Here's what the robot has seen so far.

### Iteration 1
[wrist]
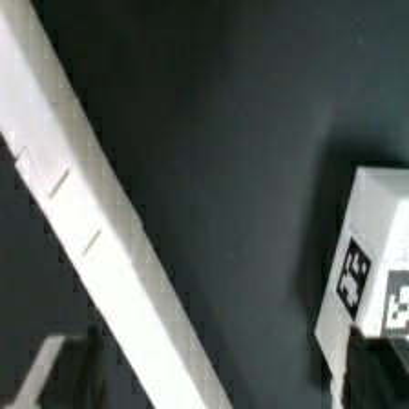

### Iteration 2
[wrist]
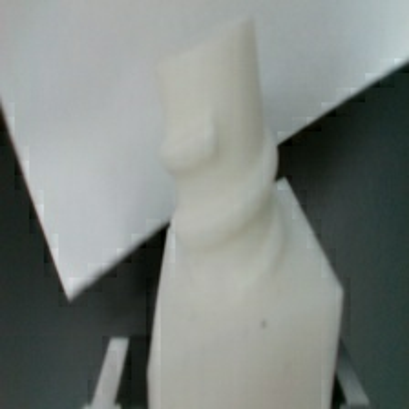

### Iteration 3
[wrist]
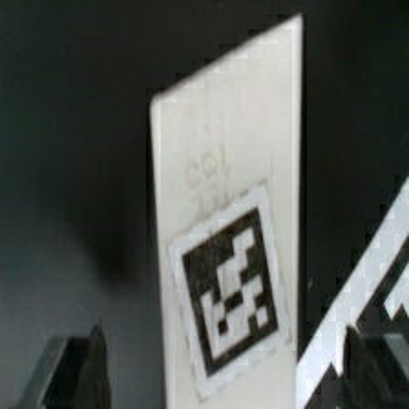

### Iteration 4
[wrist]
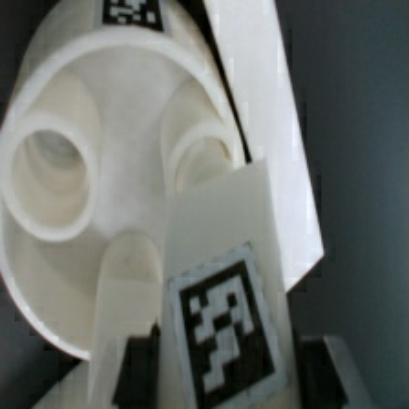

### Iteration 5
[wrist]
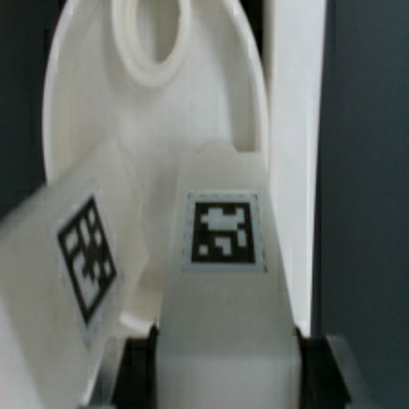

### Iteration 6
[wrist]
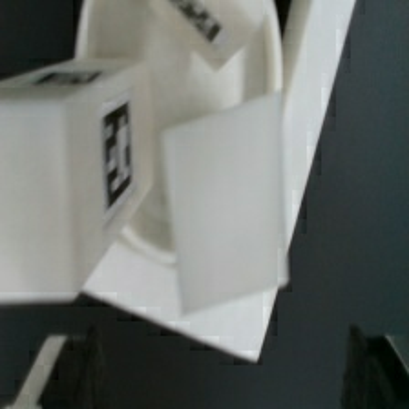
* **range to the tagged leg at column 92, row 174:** 9.9 centimeters
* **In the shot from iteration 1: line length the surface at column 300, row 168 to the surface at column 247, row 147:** 3.1 centimeters
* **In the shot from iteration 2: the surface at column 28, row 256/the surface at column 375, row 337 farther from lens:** the surface at column 375, row 337
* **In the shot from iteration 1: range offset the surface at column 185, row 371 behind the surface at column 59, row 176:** 2.2 centimeters
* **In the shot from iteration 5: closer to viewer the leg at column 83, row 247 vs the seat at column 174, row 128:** the leg
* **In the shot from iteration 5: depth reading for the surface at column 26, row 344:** 7.9 centimeters
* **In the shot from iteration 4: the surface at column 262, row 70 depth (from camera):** 10.7 centimeters
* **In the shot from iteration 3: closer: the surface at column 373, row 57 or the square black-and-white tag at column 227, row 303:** the square black-and-white tag at column 227, row 303
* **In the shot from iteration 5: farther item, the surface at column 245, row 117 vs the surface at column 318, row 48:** the surface at column 245, row 117
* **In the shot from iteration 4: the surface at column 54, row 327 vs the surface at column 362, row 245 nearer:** the surface at column 54, row 327
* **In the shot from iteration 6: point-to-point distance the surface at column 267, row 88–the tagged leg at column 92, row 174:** 9.5 centimeters
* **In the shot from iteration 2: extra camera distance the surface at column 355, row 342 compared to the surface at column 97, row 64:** 3.8 centimeters
